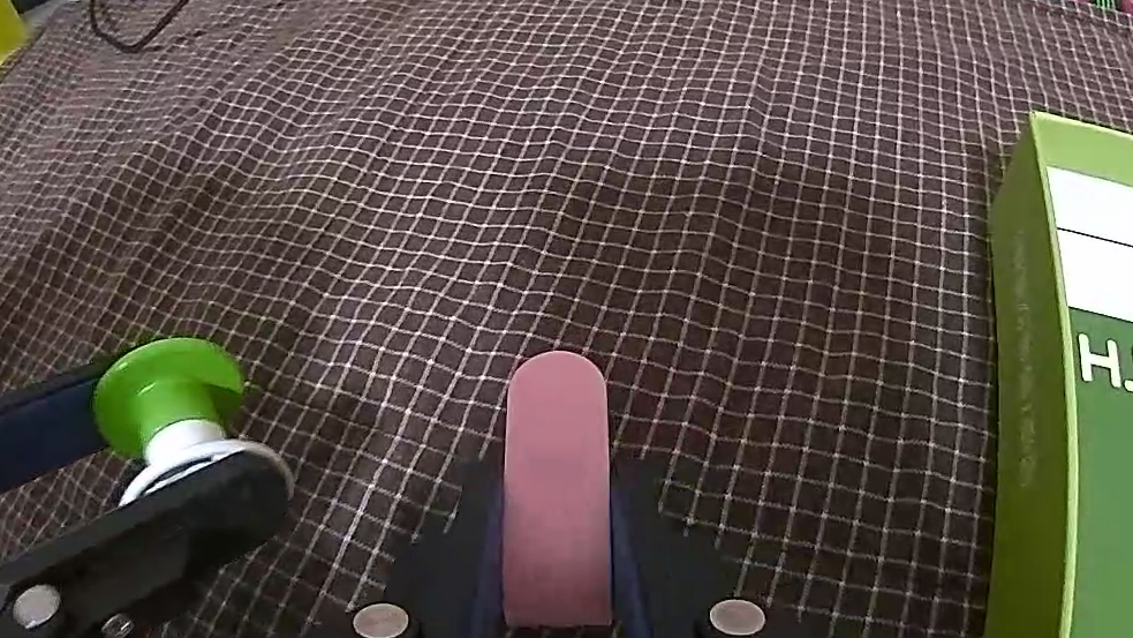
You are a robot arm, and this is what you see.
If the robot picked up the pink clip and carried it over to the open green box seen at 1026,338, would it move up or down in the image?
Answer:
up
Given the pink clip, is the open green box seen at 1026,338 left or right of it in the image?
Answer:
right
